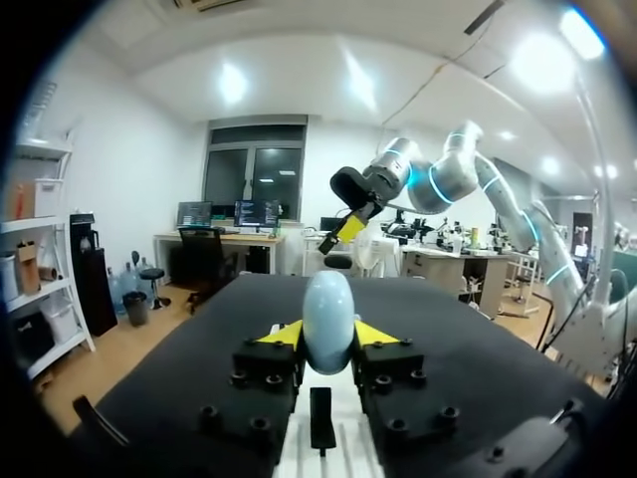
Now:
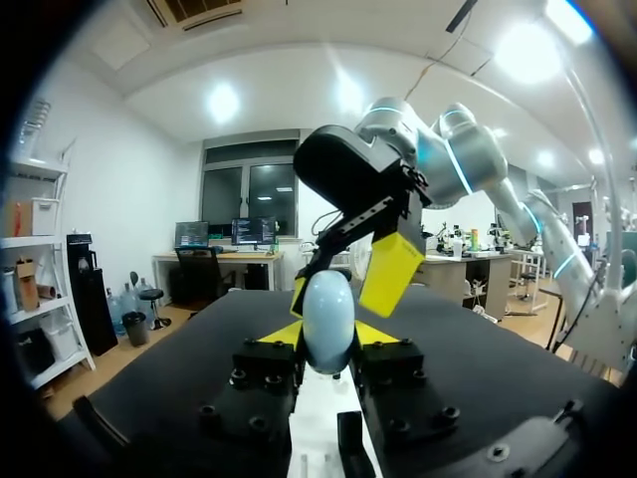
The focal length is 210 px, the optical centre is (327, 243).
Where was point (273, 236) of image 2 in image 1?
[275, 219]
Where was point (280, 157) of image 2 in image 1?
[286, 142]
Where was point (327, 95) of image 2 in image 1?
[339, 83]
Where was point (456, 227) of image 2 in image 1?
[456, 223]
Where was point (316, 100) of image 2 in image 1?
[327, 87]
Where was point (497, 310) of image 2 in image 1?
[490, 308]
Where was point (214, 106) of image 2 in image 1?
[223, 88]
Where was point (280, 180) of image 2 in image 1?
[284, 164]
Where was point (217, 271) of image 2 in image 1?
[219, 252]
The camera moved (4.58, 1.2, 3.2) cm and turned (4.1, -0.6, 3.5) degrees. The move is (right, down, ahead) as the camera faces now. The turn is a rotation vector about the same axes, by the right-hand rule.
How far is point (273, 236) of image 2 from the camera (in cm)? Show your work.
In image 1: (275, 219)
Lens distortion: small
Without the rotation = (275, 219) rotated by (-4.1, 0.6, -3.5) degrees = (277, 237)
Disparity in x = 277 - 273 = 4 px, too small to triangulate
Depth by eye: about 236.4 cm
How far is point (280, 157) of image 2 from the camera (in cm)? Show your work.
In image 1: (286, 142)
Lens distortion: too large to triangulate
Depth by eye: about 281.9 cm
